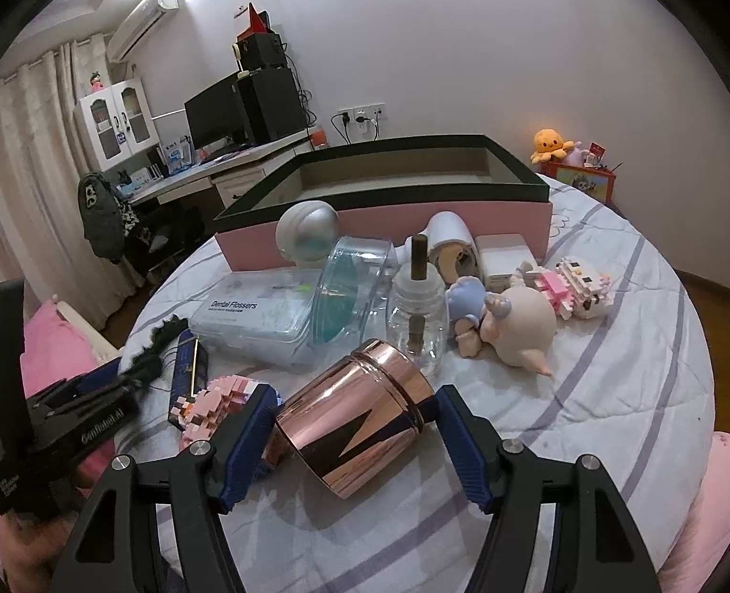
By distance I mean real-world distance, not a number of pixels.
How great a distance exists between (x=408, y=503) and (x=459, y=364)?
0.246 feet

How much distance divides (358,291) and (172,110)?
2.413 metres

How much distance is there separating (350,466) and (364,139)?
4.985 feet

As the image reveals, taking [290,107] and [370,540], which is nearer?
[370,540]

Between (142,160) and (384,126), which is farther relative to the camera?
(142,160)

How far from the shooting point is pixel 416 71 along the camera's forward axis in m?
1.032

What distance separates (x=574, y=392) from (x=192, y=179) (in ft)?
5.086

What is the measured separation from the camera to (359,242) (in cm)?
16.1

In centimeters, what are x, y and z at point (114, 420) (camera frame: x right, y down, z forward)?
(-13.6, 6.5, 10.4)

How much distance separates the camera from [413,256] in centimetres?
11.3

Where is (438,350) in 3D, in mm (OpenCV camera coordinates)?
(37, 27, 140)

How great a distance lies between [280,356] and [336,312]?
3.9cm

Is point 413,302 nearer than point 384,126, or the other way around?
point 413,302

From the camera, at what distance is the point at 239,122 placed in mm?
1295

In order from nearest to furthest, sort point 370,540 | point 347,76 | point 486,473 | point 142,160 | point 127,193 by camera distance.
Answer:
point 486,473, point 370,540, point 347,76, point 127,193, point 142,160

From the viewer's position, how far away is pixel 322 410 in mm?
94

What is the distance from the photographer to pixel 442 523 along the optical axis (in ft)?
0.273

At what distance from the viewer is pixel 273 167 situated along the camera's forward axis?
3.636ft

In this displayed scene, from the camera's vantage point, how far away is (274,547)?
81 millimetres

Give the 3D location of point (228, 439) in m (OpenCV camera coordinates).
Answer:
(-0.041, 0.042, 0.073)

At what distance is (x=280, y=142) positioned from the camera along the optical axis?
3.660 feet

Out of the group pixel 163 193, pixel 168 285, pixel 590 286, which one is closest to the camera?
pixel 590 286

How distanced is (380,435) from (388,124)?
1476 mm
